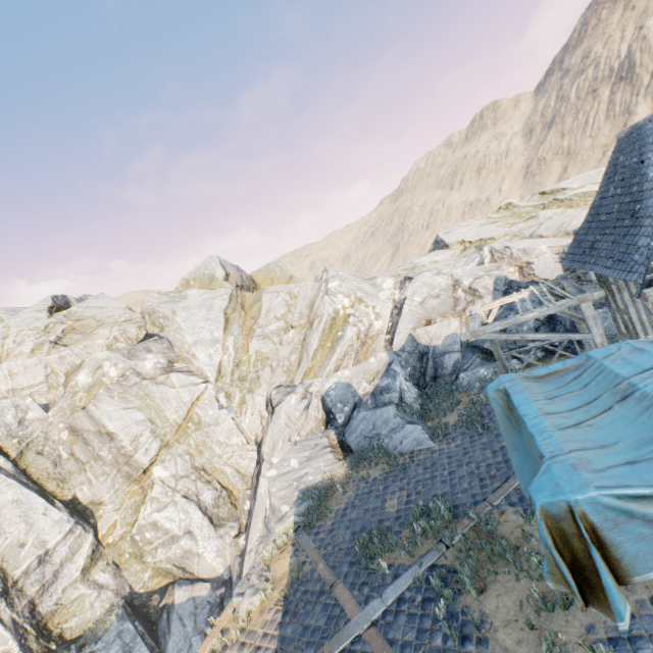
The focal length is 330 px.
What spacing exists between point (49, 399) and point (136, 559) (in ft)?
36.5

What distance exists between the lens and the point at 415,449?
11.0m

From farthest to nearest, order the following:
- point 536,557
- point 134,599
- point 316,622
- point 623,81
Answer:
point 623,81 → point 134,599 → point 316,622 → point 536,557

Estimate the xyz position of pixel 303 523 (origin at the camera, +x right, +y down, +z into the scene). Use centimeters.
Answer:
(-70, 602, 995)

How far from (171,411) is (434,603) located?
17337 millimetres

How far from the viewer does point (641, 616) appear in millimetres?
4605

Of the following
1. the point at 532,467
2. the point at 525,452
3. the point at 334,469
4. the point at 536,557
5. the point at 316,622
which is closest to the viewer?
the point at 532,467

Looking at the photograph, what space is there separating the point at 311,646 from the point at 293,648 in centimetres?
43

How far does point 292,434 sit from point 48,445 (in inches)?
596

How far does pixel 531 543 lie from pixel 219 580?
1619 centimetres

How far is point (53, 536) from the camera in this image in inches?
663

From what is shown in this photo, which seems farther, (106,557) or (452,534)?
(106,557)

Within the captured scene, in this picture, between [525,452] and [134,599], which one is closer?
[525,452]

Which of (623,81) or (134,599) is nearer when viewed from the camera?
(134,599)

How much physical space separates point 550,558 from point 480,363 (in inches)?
456

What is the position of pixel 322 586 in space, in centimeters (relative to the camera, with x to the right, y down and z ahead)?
(-8, 603, 758)

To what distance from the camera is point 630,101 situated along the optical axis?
160ft

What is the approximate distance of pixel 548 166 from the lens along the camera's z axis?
5969cm

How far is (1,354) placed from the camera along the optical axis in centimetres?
2075

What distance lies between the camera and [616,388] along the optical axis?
4508mm

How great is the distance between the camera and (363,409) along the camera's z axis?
564 inches

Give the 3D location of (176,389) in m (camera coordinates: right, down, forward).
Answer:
(-9.10, 3.80, 19.75)

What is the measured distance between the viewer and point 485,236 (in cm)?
2464
